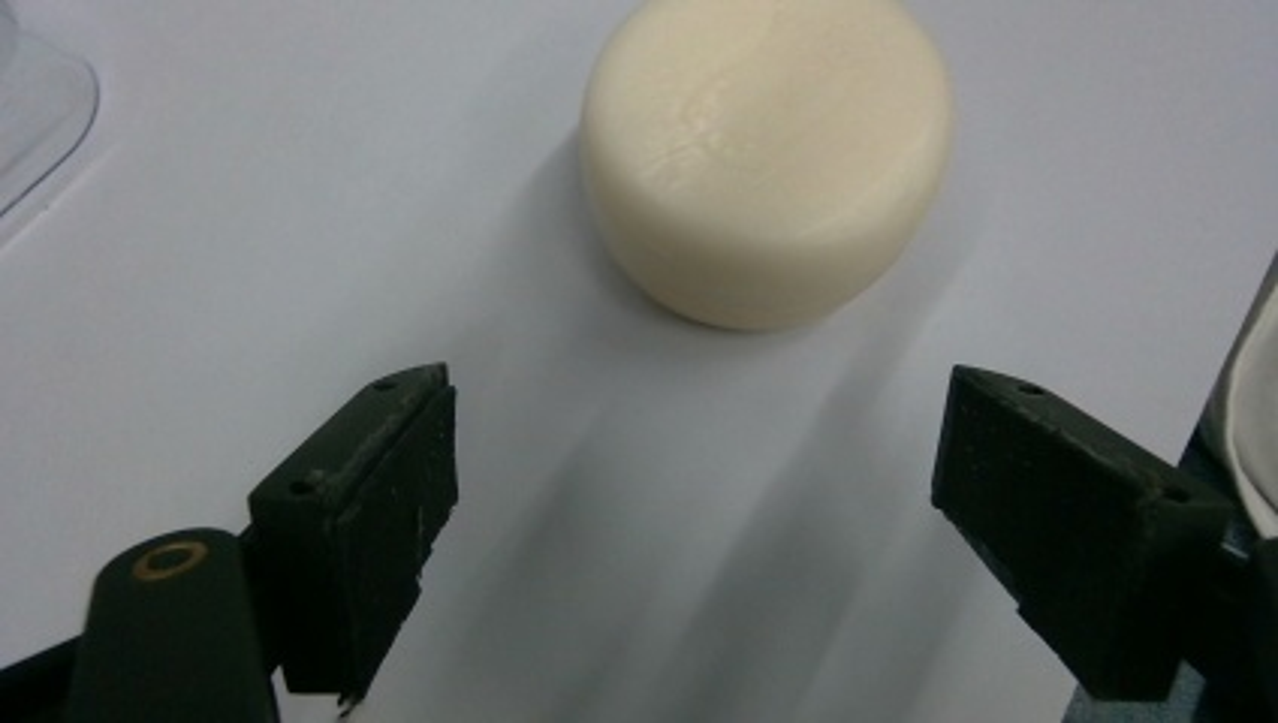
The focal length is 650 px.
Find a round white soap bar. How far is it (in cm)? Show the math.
Pixel: (764, 115)
Edges: (586, 164), (941, 164)
Span in the image = 941 − 586 = 355 px
Actual span ≈ 5.9 cm
Distance = focal length × actual span / span in the image = 650 × 5.9 / 355 = 10.8 cm
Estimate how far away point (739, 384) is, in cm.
13.0
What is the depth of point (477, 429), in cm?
13.0
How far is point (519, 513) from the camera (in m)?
0.12
